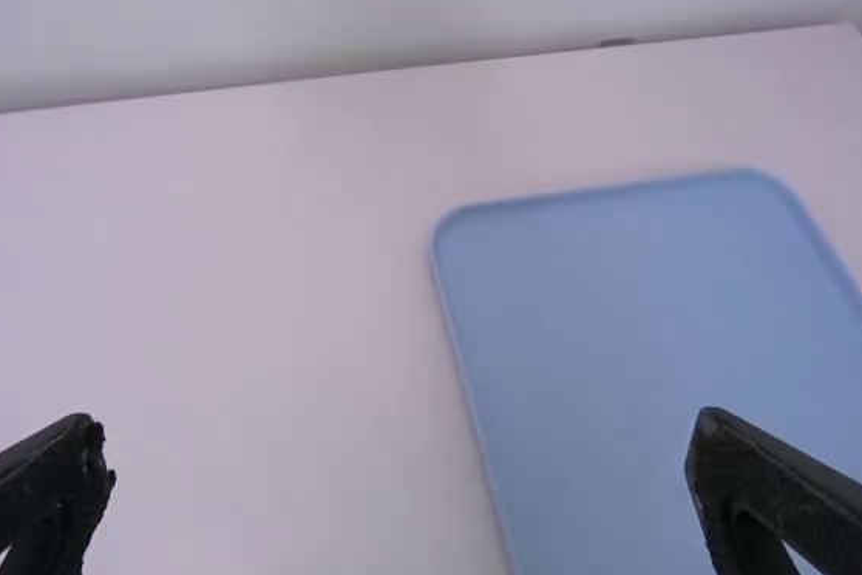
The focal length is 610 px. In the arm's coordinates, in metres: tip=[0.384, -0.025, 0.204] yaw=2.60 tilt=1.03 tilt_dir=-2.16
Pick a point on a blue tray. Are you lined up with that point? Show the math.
Blue tray: pixel (612, 311)
Where the gripper would land if lowered straight down: (363, 560)
Offset right in the image: about 0.153 m
Offset up in the image: about 0.136 m
Image right, in the arm's axes = (cos(yaw), sin(yaw)) = (cos(2.60), sin(2.60)) = (-0.857, 0.516)
Image up, in the arm's axes = (-sin(yaw), cos(yaw)) = (-0.516, -0.857)
Move = offset right * image right + offset up * image up = 0.153 * (-0.857, 0.516) + 0.136 * (-0.516, -0.857) = (-0.201, -0.038) m
Goal = tip + move = (0.384, -0.025) + (-0.201, -0.038) = (0.183, -0.063) m
Length of the move = sqrt((-0.201)^2 + (-0.038)^2) = 0.205 m
Lined up (within 0.02 m)? 0.205 >= 0.02, so no
